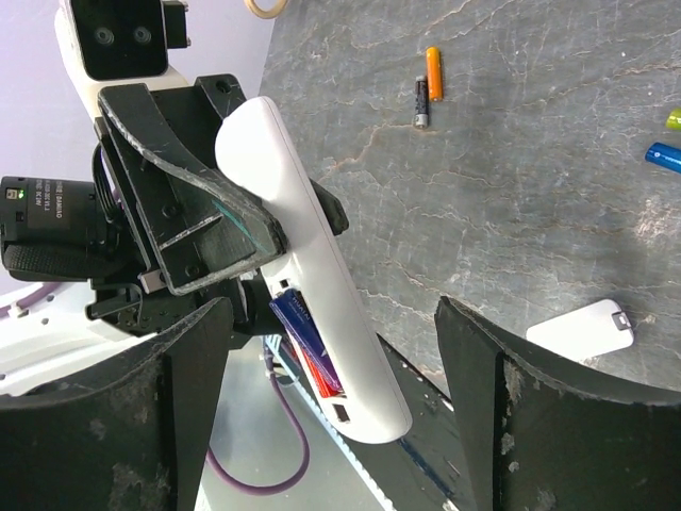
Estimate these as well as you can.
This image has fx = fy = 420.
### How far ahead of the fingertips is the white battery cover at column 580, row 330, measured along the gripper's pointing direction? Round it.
4 centimeters.

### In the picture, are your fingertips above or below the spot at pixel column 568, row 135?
Below.

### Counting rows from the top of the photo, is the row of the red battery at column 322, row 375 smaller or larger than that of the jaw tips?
Larger.

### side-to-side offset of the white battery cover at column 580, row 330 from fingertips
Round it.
Right by 14 centimeters.

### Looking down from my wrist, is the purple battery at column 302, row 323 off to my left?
Yes.

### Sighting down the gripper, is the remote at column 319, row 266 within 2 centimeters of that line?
Yes.

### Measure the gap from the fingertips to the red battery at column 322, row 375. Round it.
3 centimeters.

